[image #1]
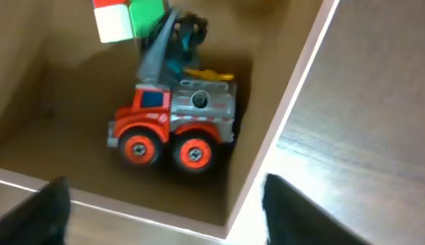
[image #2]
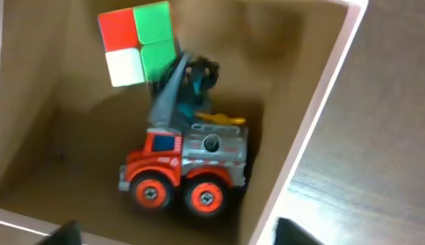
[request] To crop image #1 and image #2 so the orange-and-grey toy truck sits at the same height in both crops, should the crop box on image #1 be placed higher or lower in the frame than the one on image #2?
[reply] Higher.
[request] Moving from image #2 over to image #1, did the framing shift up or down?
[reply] Down.
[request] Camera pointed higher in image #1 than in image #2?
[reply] No.
